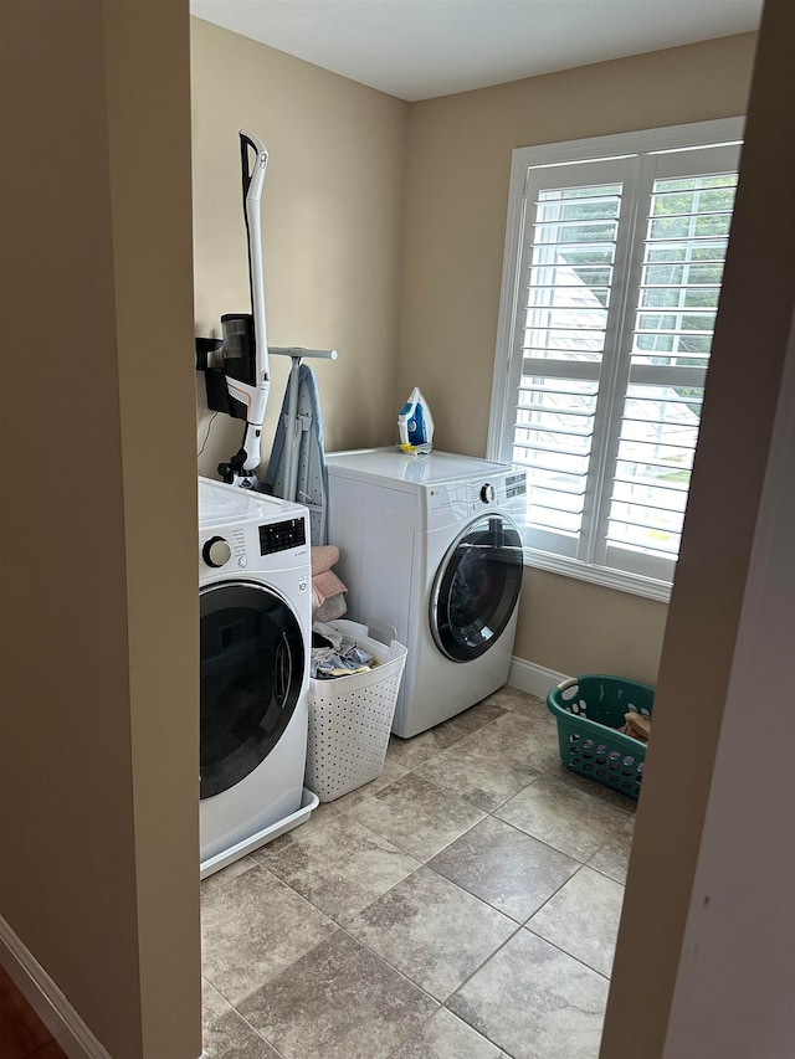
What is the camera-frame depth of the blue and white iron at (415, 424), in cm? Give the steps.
Edges: (414, 388), (417, 454)
True size across the view ~ 26.8 cm
Apparent size = sqrt((417 - 414)**2 + (454 - 388)**2) = 66 px
Focal length ~ 760 px
Distance from the camera = focal length * true size / apparent size = 760 * 26.8 / 66 = 308.6 cm
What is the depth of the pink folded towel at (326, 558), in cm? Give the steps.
Edges: (315, 546), (315, 577)
True size across the view ~ 10.6 cm
Apparent size = 577 - 546 = 31 px
Distance from the camera = focal length * true size / apparent size = 760 * 10.6 / 31 = 259.9 cm
